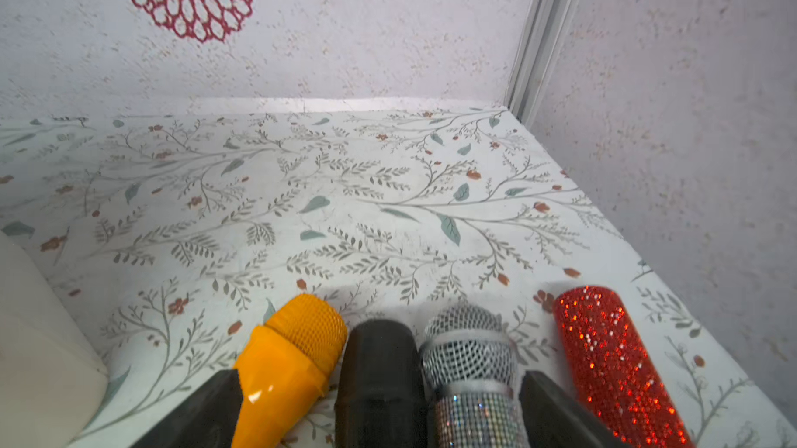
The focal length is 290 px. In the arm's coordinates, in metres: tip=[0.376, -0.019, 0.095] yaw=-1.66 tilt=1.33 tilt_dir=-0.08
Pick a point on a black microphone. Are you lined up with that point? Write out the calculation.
Black microphone: at (380, 392)
Where the gripper would land if lowered straight down: (381, 438)
Error right in the picture ≈ 0.000 m
Error up in the picture ≈ 0.016 m
Picture right, in the arm's axes = (cos(yaw), sin(yaw)) = (cos(-1.66), sin(-1.66)) = (-0.089, -0.996)
Picture up, in the arm's axes = (-sin(yaw), cos(yaw)) = (0.996, -0.089)
Move = error right · picture right + error up · picture up = 0.000 · (-0.089, -0.996) + 0.016 · (0.996, -0.089) = (0.016, -0.001) m
Target = tip + move = (0.376, -0.019) + (0.016, -0.001) = (0.392, -0.020) m
Length of the move = √(0.016² + (-0.001)²) = 0.016 m
Lined up (within 0.02 m)? 0.016 < 0.02, so yes
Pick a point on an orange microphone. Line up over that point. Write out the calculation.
Orange microphone: at (282, 375)
Where the gripper would land if lowered straight down: (381, 438)
Error right in the picture ≈ -0.047 m
Error up in the picture ≈ 0.022 m
Picture right, in the arm's axes = (cos(yaw), sin(yaw)) = (cos(-1.66), sin(-1.66)) = (-0.089, -0.996)
Picture up, in the arm's axes = (-sin(yaw), cos(yaw)) = (0.996, -0.089)
Move = error right · picture right + error up · picture up = -0.047 · (-0.089, -0.996) + 0.022 · (0.996, -0.089) = (0.026, 0.045) m
Target = tip + move = (0.376, -0.019) + (0.026, 0.045) = (0.402, 0.026) m
Length of the move = √(0.026² + 0.045²) = 0.052 m
Lined up already (within 0.02 m)? 0.052 ≥ 0.02, so no
